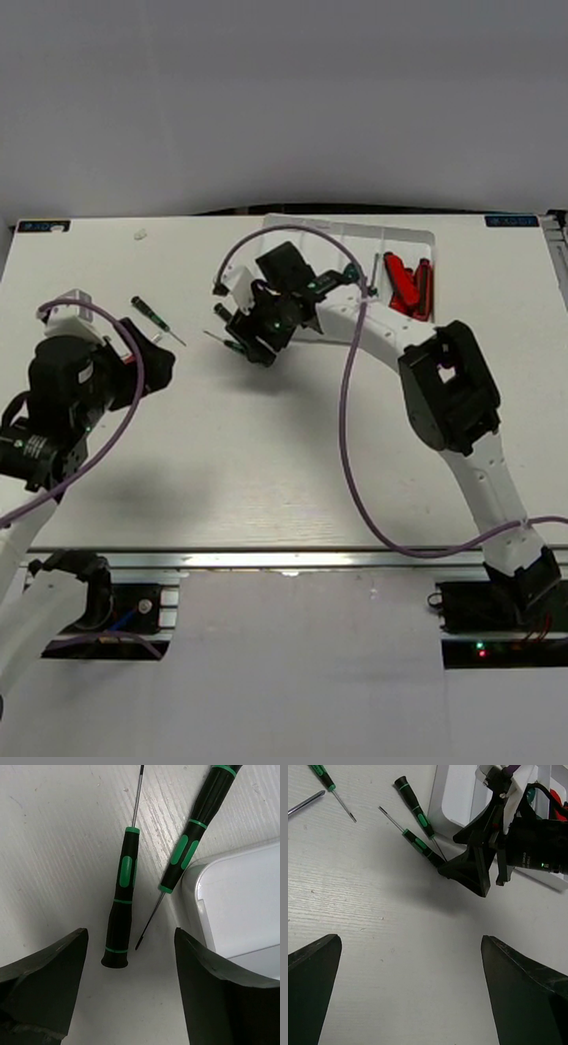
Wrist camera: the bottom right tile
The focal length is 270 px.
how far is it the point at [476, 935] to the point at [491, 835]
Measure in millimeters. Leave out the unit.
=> 198
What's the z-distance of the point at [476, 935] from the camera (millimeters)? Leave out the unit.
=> 441
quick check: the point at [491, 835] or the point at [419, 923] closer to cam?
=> point at [491, 835]
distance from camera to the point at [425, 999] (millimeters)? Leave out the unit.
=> 376
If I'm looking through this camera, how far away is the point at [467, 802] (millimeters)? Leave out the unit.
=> 475
